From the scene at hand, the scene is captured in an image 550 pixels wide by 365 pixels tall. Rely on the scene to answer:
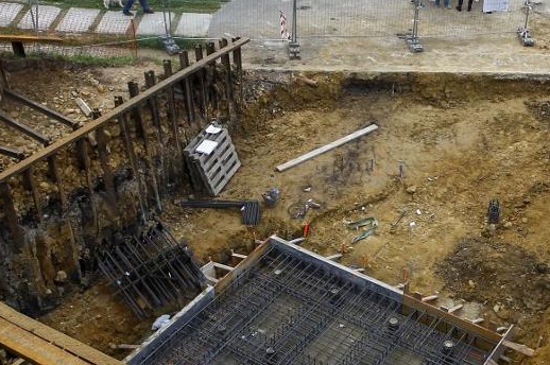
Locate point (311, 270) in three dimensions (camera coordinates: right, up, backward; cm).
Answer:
(61, -140, -1190)

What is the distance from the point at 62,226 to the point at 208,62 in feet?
11.4

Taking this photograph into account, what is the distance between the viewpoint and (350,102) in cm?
1437

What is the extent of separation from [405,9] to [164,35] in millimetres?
5230

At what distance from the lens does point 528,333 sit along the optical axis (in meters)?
10.4

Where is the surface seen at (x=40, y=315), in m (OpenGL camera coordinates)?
(-3.40, -2.00, -11.80)

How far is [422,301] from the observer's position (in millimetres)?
10785

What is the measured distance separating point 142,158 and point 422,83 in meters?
5.44

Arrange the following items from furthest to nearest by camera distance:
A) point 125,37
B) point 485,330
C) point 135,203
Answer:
point 125,37
point 135,203
point 485,330

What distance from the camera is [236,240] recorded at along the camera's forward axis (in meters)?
12.6

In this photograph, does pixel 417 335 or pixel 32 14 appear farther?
pixel 32 14

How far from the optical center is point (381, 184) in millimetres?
13024

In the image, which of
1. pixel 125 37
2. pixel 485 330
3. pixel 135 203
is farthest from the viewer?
pixel 125 37

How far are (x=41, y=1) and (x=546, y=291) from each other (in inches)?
459

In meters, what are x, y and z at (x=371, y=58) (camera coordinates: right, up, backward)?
(1.94, 2.45, -14.79)

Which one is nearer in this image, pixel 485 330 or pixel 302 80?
pixel 485 330

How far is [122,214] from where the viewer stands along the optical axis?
12.5 m

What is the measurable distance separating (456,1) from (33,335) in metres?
13.6

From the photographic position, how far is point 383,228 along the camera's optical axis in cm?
1240

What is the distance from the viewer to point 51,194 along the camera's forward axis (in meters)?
11.7

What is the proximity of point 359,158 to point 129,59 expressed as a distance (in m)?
4.76

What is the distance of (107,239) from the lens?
12.4 meters
